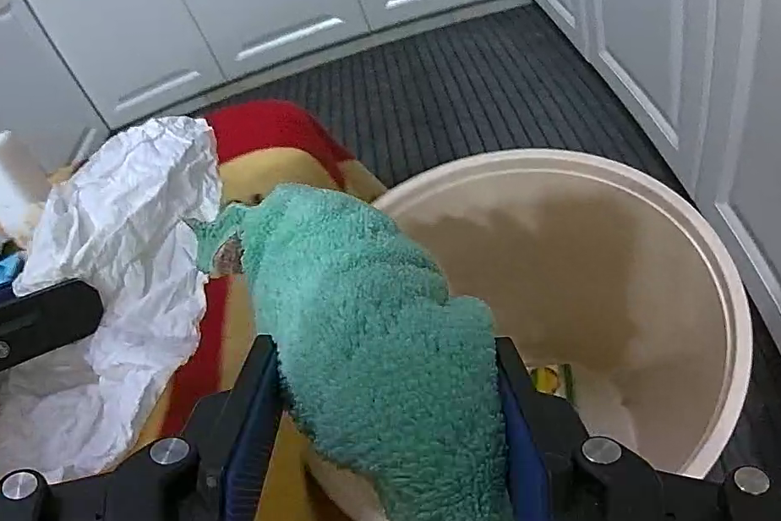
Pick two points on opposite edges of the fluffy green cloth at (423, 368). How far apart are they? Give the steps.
True span ≈ 4.4 cm
Opposite edges: (310, 437), (492, 327)
Apparent span = √((492 − 310)² + (437 − 327)²) = 213 px
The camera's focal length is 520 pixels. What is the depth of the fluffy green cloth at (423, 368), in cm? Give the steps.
Distance from the camera = focal length × true span / apparent span = 520 × 4.4 / 213 = 10.7 cm
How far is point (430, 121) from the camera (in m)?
1.15
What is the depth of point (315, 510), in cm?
21.2
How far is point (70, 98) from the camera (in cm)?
139.0
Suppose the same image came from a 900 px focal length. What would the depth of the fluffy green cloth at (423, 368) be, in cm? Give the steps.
Distance from the camera = focal length × true span / apparent span = 900 × 4.4 / 213 = 18.6 cm
